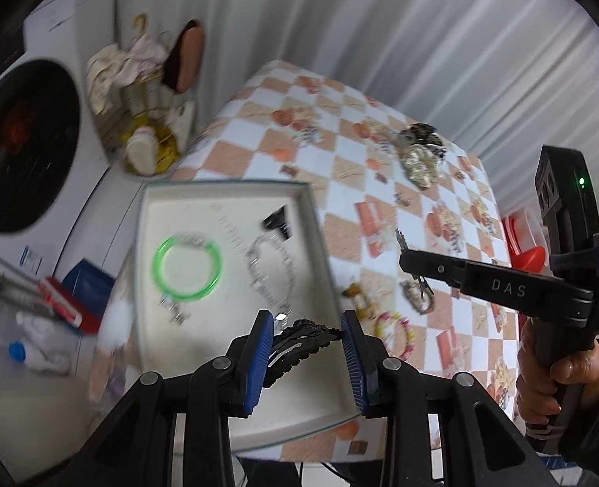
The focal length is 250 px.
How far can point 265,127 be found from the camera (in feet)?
1.271

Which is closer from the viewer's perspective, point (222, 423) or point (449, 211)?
point (222, 423)

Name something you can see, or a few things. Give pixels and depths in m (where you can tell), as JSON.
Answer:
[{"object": "white tray", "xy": [317, 221], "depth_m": 0.295}, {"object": "silver chain bracelet", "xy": [271, 269]}, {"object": "black scalloped hair clip", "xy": [301, 340], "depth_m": 0.117}, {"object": "green bangle", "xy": [187, 269]}, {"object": "beaded bracelet", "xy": [394, 330]}]

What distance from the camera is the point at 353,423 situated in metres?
0.232

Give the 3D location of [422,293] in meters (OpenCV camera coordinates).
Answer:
(0.191, 0.077, 0.340)

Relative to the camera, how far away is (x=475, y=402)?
4.5cm

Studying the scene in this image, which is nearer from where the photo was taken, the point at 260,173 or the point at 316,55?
the point at 260,173

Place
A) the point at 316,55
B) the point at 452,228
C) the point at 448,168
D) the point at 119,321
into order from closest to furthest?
the point at 119,321, the point at 452,228, the point at 448,168, the point at 316,55

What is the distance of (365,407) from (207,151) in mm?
364

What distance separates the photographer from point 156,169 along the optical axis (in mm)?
833

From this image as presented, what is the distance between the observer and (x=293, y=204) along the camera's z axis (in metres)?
0.332

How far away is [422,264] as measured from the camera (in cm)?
17.3

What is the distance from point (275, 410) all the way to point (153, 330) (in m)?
0.154

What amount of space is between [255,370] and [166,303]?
0.202 m

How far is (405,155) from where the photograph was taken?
46.4 centimetres

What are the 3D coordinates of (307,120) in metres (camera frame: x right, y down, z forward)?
(0.014, -0.238, 0.433)

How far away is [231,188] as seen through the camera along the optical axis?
291 mm

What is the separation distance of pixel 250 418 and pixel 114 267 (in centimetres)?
80.6
